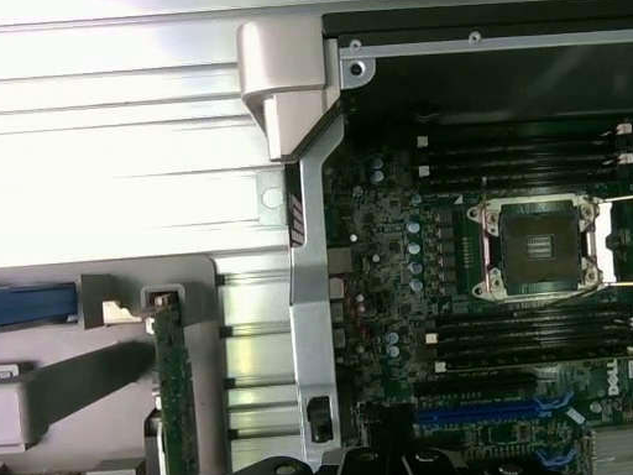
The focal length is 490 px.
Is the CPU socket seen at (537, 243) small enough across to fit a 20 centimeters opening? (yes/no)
Yes
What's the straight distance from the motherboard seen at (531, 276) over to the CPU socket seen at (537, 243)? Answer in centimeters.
Approx. 2.5 centimeters
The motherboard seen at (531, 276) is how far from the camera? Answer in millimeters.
Approx. 352 millimeters
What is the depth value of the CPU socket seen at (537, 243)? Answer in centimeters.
Approx. 35.1 centimeters
